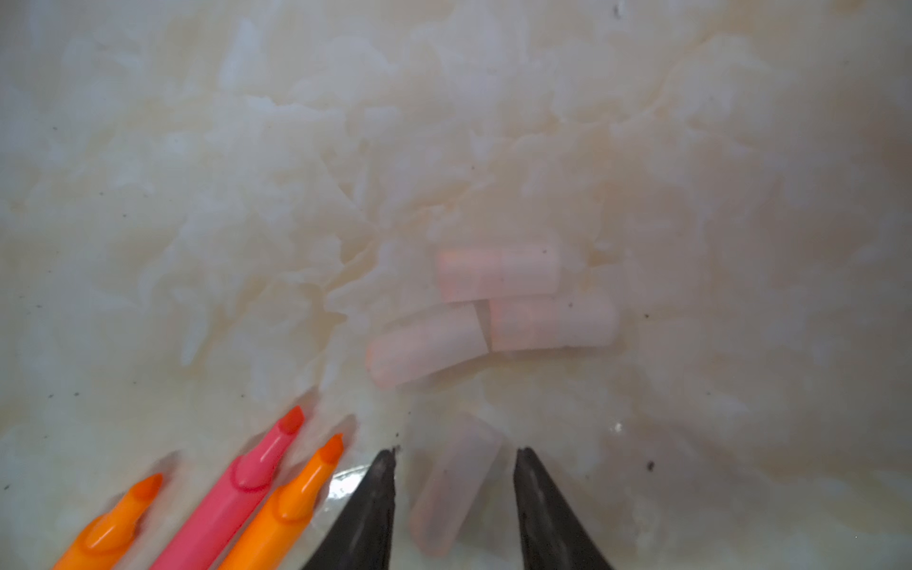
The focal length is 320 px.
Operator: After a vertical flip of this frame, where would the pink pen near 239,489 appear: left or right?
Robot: left
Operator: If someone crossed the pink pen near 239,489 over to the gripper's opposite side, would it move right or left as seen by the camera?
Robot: right
